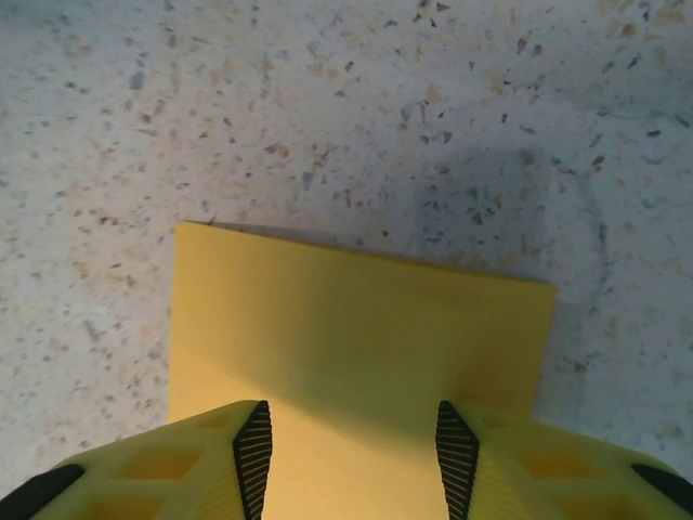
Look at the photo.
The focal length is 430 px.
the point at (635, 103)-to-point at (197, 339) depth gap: 1.4 inches
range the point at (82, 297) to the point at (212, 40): 3.3 inches
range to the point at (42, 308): 5.2 inches
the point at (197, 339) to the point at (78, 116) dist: 2.8 inches
